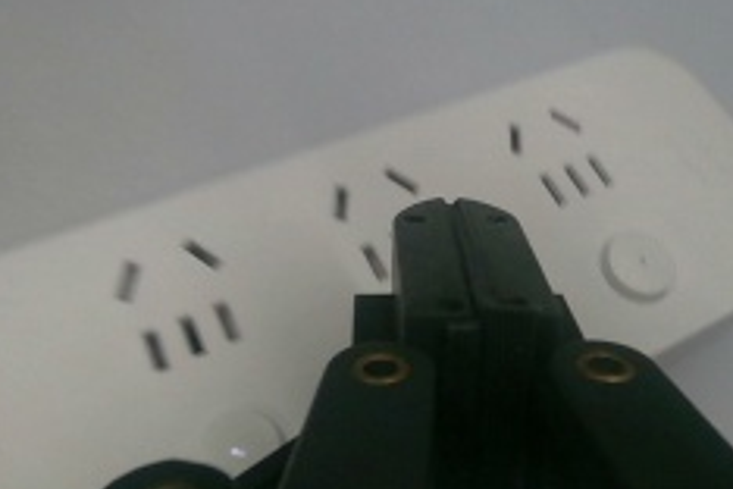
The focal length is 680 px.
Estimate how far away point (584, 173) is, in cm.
14.7
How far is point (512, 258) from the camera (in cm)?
8.3
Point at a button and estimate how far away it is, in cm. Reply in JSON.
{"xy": [637, 258], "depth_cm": 13.6}
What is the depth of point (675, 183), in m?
0.148
